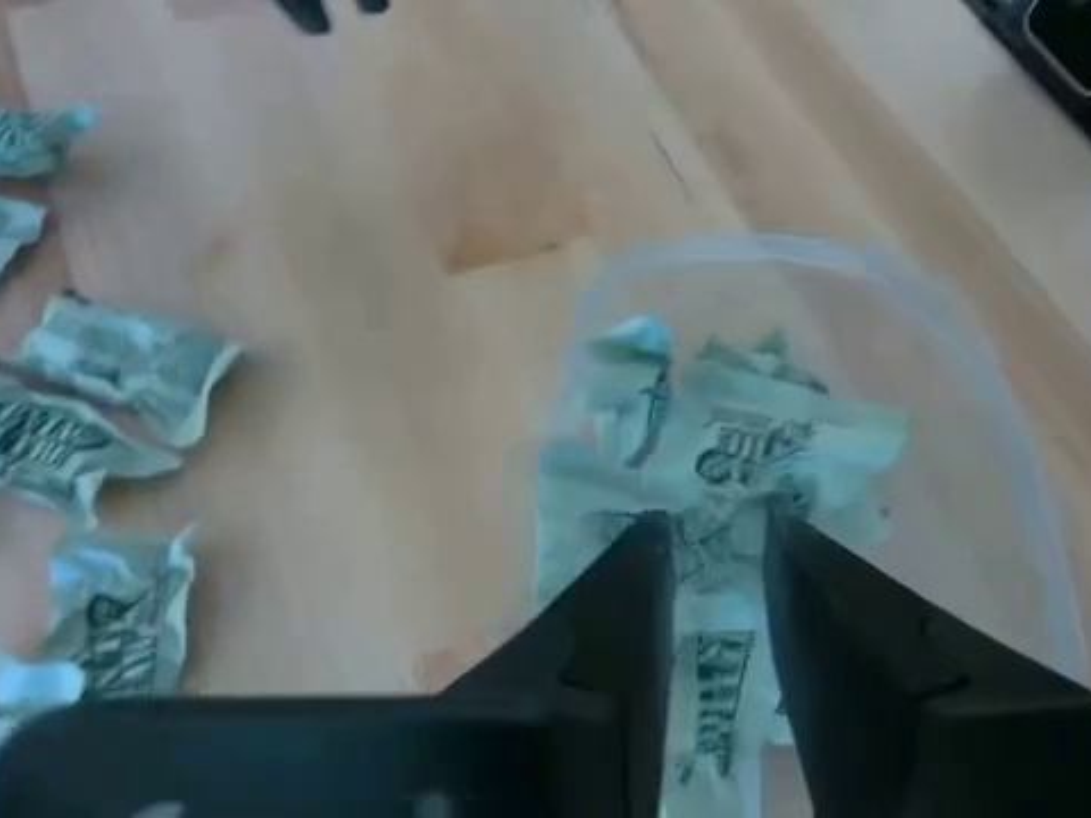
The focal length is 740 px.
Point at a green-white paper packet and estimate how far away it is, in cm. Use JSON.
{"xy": [19, 439], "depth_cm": 16.1}
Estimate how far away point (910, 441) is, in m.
0.20
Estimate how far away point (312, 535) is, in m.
0.17
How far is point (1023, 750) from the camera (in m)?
0.04
